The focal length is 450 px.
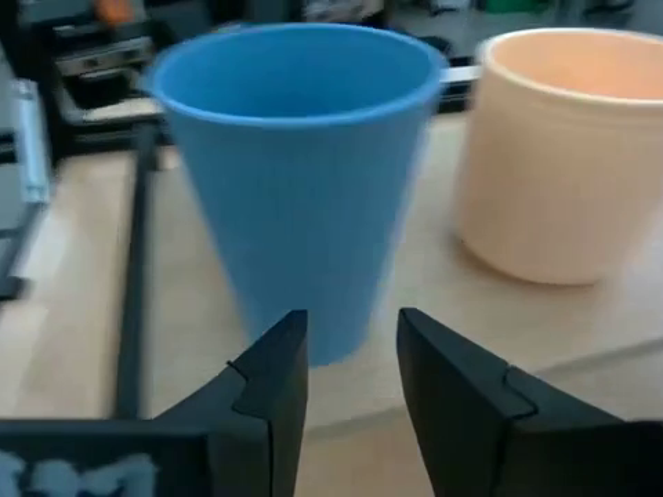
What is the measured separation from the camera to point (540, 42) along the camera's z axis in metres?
0.199

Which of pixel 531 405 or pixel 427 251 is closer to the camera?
pixel 531 405

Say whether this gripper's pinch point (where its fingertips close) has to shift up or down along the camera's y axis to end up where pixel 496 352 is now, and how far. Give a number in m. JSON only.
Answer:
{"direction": "down", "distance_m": 0.022}

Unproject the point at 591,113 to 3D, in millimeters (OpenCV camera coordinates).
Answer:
(83, -43, 147)

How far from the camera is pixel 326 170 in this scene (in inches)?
4.34

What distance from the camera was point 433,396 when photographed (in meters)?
0.082

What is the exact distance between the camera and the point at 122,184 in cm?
54.5

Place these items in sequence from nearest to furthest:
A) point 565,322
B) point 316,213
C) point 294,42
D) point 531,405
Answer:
point 531,405, point 316,213, point 294,42, point 565,322

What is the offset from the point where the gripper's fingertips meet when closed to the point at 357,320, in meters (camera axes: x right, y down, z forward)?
(0.004, 0.008, 0.057)

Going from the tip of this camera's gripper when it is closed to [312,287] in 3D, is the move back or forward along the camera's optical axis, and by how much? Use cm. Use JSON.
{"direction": "forward", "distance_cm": 3.5}

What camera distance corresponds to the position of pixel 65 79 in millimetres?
219

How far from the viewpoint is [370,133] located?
106mm

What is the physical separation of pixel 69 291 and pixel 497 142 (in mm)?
394

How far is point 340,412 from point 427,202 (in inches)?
5.65

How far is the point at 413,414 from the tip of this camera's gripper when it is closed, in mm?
26

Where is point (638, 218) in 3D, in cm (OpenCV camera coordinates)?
(11.8, -1.1, 17.6)

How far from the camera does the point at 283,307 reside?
152mm

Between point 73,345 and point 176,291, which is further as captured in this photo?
point 73,345

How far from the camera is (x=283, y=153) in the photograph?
105mm

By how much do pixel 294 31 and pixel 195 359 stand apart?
12.9 centimetres

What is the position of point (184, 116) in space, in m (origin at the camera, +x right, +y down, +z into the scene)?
(-0.036, -0.032, 0.107)

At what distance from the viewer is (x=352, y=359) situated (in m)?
0.175

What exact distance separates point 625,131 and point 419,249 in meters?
0.103

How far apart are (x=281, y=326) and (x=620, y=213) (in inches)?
5.77

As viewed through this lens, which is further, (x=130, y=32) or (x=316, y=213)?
(x=130, y=32)

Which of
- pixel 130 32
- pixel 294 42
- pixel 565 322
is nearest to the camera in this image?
pixel 294 42
